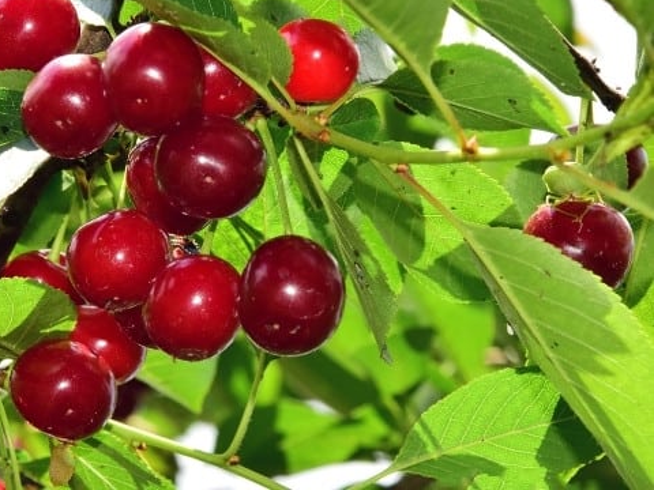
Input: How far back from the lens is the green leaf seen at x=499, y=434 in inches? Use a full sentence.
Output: Looking through the camera, the green leaf seen at x=499, y=434 is about 15.6 inches away.
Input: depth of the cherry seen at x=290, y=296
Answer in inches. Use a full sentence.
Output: The cherry seen at x=290, y=296 lies at roughly 13.4 inches from the camera.
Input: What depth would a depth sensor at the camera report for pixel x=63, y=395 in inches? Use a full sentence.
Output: The depth of pixel x=63, y=395 is 14.0 inches.
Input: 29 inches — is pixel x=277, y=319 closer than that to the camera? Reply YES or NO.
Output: YES.
